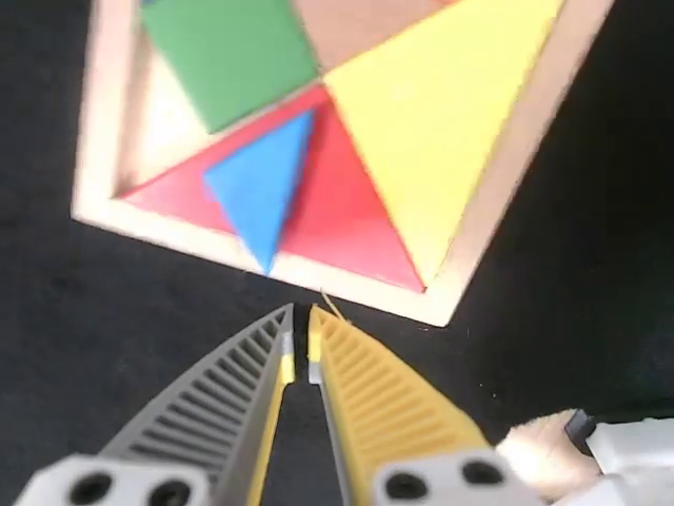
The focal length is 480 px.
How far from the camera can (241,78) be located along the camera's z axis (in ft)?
0.41

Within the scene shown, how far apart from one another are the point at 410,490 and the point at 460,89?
97 millimetres

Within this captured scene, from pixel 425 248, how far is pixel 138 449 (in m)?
0.09

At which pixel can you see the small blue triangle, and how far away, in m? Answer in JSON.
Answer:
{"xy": [258, 190], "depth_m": 0.130}

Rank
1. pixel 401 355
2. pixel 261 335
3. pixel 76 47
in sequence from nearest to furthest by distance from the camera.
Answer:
pixel 261 335
pixel 76 47
pixel 401 355

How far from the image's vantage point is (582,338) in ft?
0.53

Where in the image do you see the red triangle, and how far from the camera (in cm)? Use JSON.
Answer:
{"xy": [337, 226], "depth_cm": 14.1}

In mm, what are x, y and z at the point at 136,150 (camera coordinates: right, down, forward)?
(-56, -29, 143)

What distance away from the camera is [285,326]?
12.0cm

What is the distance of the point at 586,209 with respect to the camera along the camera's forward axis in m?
0.14

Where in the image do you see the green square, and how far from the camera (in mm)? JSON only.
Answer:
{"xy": [226, 54], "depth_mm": 125}

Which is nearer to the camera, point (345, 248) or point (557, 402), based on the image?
point (345, 248)

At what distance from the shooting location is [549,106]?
126 mm

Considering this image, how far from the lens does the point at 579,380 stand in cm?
16.7

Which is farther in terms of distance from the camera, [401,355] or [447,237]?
[401,355]

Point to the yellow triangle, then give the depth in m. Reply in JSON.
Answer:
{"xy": [442, 127], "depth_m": 0.129}

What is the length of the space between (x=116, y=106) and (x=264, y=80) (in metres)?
0.04

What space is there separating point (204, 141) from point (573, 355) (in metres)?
0.14

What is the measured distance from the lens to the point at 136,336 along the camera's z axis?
0.17 m

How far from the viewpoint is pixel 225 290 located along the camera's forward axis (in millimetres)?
159

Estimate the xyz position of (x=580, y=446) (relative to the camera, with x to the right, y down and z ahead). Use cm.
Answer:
(9.4, 7.3, 17.7)
